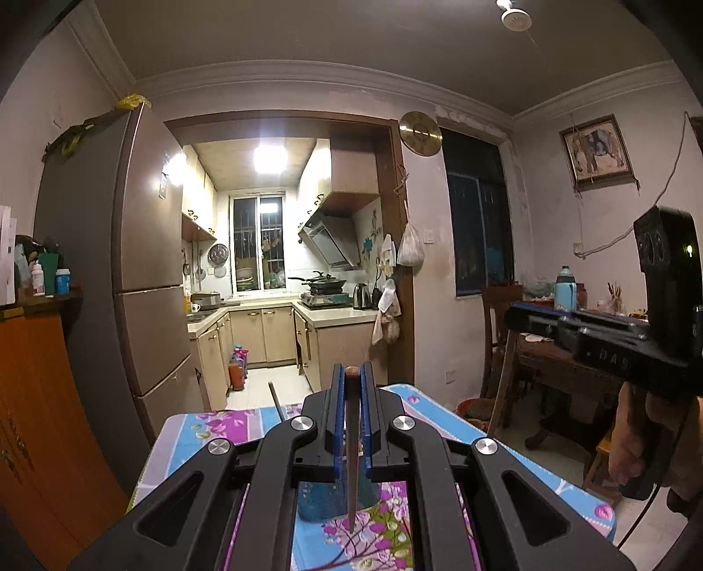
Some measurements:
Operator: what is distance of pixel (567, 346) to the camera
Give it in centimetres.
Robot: about 12 cm
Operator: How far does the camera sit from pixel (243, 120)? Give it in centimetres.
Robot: about 127 cm
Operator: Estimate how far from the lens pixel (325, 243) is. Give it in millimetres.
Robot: about 2757 mm
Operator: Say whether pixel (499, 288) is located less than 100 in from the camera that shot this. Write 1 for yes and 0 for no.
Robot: 1
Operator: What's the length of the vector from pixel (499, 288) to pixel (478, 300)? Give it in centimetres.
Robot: about 22 cm
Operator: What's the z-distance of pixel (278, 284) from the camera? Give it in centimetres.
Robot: about 368 cm
